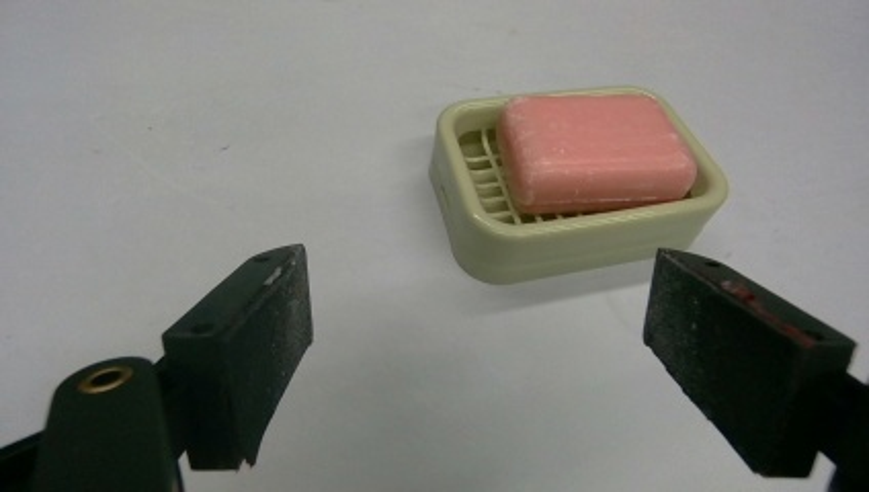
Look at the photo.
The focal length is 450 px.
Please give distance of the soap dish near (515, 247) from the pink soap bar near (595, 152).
roughly 5.2 cm
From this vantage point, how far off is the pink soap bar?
roughly 18.2 cm
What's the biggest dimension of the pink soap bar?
roughly 7.9 cm
